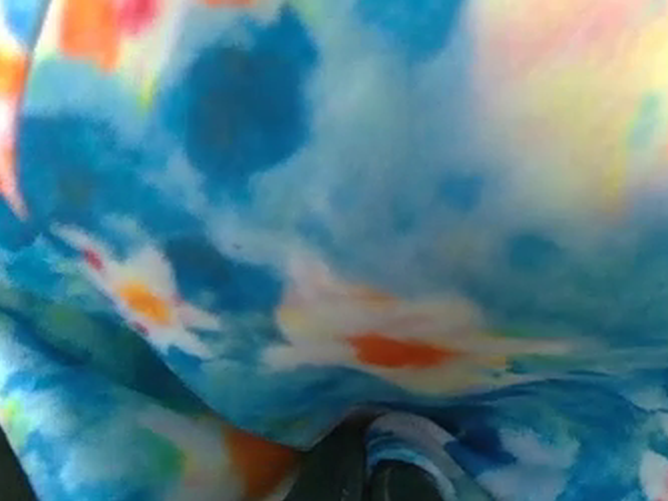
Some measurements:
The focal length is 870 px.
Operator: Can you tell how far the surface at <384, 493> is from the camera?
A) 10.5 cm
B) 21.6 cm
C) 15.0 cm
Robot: A) 10.5 cm
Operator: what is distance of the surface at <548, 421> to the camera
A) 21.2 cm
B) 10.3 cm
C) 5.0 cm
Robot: B) 10.3 cm
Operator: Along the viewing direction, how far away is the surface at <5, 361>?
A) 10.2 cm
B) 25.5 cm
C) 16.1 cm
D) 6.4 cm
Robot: A) 10.2 cm
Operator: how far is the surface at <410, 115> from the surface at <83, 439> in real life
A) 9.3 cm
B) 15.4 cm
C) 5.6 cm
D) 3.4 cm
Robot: C) 5.6 cm
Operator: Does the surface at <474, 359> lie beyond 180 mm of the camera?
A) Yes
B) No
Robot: B) No
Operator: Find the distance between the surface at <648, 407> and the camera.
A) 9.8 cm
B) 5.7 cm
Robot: A) 9.8 cm
